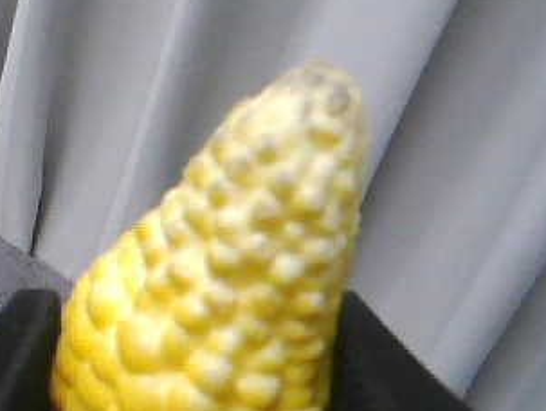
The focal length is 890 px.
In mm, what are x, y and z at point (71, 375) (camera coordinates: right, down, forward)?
(-23, 20, 103)

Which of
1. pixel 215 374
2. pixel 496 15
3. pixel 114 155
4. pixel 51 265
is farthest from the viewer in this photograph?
pixel 51 265

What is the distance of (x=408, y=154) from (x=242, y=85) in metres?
0.13

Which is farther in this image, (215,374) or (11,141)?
(11,141)

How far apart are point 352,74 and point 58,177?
30.6cm

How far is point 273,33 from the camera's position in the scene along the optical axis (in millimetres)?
619

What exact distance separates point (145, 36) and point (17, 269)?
10.13 inches

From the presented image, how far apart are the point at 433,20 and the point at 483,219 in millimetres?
146

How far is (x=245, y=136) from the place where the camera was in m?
0.10

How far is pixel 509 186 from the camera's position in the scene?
0.59 metres

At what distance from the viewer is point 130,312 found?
0.328 ft

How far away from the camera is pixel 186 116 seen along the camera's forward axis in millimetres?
663

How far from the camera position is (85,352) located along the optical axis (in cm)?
10.1

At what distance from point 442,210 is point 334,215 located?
1.783 ft

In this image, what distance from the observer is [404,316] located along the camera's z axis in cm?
67.6

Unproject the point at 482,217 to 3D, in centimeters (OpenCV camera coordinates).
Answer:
(13.8, 0.7, 61.3)

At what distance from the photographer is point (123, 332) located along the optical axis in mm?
99

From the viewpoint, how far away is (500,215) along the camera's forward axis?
0.60 meters

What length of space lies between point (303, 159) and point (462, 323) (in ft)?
1.83

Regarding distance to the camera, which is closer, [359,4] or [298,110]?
[298,110]

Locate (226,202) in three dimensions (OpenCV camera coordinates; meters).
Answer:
(-0.005, 0.000, 0.097)

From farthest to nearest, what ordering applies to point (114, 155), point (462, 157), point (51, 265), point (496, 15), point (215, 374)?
1. point (51, 265)
2. point (114, 155)
3. point (462, 157)
4. point (496, 15)
5. point (215, 374)

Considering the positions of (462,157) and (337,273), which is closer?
(337,273)
